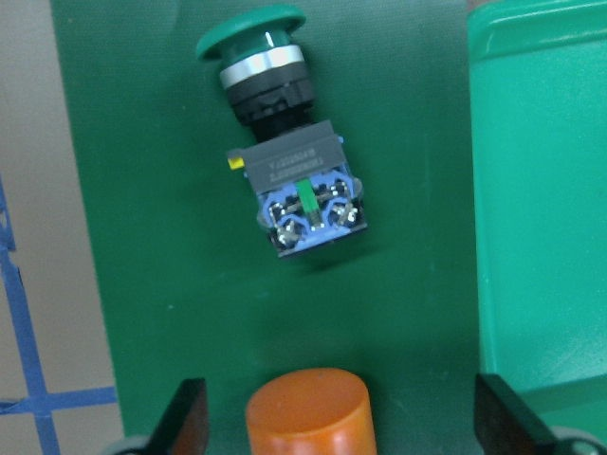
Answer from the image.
<question>So which is further, the spot at x=66, y=400 or the conveyor belt at x=162, y=283?</question>
<answer>the spot at x=66, y=400</answer>
<question>Tell me the distance between the spot at x=335, y=172 and the conveyor belt at x=162, y=283. In cm, please.</question>
<answer>7.8 centimetres</answer>
<question>How far away does the spot at x=335, y=172 sit from the point where this was shot? In cm, please.</question>
<answer>15.4 centimetres</answer>
<question>Depth reading at the orange cylinder at x=308, y=402? In cm, please.</question>
<answer>15.7 centimetres</answer>
